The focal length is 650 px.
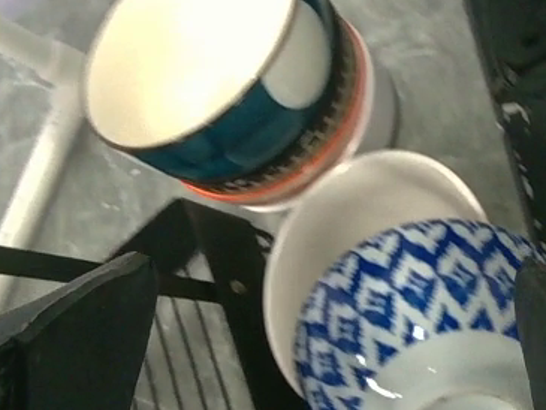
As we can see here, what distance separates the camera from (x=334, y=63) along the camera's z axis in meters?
0.276

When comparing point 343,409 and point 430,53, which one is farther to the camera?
point 430,53

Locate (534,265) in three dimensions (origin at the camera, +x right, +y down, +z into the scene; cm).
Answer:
(5.5, 1.3, 13.0)

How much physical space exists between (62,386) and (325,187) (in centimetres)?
20.2

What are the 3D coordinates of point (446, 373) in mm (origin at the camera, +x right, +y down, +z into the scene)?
(56, 54, 201)

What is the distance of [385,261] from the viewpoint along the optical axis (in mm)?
227

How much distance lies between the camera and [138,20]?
12.08 inches

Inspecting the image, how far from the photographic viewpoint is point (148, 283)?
0.488 feet

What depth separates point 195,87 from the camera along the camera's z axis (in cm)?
26.6

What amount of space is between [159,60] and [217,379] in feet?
0.657

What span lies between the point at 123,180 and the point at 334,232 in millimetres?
257

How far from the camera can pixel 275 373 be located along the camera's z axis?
0.288m

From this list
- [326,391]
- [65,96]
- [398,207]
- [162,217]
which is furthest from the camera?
[65,96]

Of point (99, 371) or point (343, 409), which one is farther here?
point (343, 409)

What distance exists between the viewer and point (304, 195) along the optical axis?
1.000 feet

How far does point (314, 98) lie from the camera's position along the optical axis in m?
0.269

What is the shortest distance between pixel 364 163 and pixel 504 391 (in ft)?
0.401

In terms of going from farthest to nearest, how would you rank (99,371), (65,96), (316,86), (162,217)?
(65,96) → (162,217) → (316,86) → (99,371)

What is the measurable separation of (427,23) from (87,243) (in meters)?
0.315

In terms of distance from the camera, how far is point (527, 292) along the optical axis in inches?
5.18

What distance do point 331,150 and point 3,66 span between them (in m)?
0.533

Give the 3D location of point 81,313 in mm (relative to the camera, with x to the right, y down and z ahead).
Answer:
(-32, 18, 115)

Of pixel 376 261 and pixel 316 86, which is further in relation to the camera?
pixel 316 86
